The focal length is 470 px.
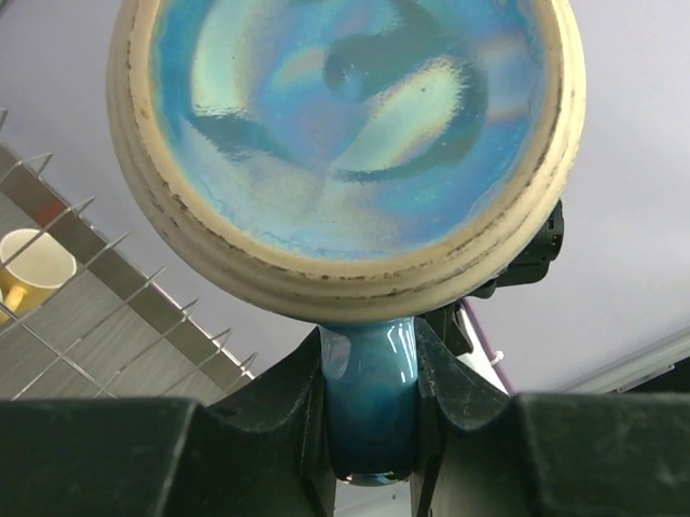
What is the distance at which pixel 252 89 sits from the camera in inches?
3.22

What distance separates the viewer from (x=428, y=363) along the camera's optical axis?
0.098 metres

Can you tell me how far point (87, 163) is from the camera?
758 millimetres

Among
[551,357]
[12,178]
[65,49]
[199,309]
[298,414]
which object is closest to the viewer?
[298,414]

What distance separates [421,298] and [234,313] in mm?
808

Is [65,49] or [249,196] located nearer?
[249,196]

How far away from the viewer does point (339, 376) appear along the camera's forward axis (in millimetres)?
94

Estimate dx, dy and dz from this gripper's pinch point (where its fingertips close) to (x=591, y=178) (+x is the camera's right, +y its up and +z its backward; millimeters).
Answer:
(343, 133, -489)

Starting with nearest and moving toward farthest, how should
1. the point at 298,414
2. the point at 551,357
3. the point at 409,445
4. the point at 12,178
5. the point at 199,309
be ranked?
1. the point at 298,414
2. the point at 409,445
3. the point at 12,178
4. the point at 551,357
5. the point at 199,309

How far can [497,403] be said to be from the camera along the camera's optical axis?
0.244 ft

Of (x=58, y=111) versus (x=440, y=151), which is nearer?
(x=440, y=151)

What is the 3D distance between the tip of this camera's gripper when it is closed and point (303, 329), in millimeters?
716

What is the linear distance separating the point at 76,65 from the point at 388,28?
0.764m

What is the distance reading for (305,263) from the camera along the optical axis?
74mm

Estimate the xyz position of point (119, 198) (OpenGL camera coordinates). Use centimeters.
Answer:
(-36.4, 9.7, -77.9)

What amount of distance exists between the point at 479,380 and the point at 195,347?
27.7cm

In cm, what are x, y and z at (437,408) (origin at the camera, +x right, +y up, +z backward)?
(1.5, -2.5, -7.5)

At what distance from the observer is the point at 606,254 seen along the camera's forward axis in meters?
0.684

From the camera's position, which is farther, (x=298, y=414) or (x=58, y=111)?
(x=58, y=111)

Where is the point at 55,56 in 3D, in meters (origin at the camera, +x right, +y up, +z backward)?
(-0.411, 0.288, -0.691)

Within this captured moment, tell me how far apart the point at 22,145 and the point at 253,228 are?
0.853m

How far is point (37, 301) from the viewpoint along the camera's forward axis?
0.576 meters

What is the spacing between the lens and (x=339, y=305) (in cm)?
7.6

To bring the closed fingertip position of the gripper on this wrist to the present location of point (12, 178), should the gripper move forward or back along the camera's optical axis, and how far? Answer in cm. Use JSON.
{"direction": "forward", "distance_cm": 13.9}

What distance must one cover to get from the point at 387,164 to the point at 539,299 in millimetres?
727

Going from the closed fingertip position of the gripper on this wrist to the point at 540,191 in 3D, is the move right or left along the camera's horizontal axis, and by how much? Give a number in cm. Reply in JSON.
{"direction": "right", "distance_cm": 2.3}

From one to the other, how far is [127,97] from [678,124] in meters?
0.724
